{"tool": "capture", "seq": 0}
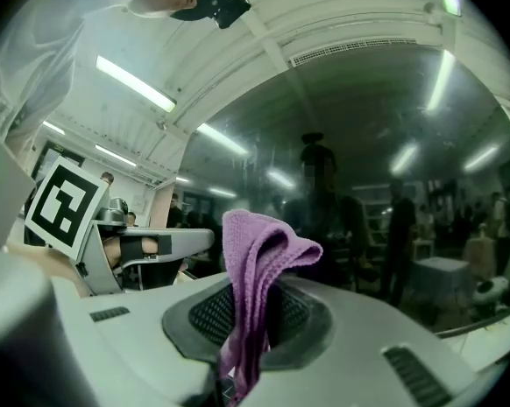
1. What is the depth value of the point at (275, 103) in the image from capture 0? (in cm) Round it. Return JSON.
{"answer_cm": 35}
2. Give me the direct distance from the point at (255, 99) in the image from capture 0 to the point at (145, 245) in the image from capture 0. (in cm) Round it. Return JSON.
{"answer_cm": 53}
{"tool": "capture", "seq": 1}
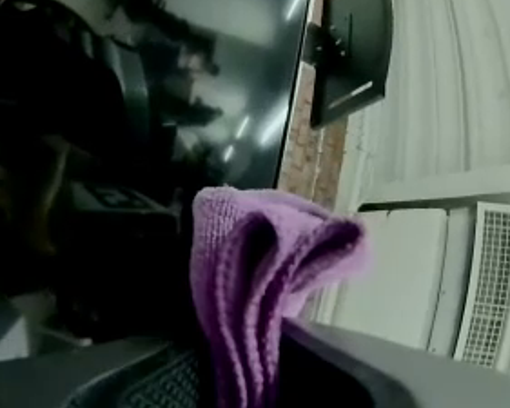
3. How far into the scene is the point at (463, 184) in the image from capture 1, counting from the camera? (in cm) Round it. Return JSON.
{"answer_cm": 87}
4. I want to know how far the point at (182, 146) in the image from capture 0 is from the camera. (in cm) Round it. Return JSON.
{"answer_cm": 250}
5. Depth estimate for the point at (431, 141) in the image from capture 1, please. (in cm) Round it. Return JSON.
{"answer_cm": 127}
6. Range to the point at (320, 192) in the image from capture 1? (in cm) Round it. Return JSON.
{"answer_cm": 145}
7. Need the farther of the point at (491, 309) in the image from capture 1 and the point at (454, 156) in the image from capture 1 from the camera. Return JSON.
{"answer": "point at (454, 156) in the image from capture 1"}
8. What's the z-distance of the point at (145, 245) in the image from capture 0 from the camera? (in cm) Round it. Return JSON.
{"answer_cm": 12}
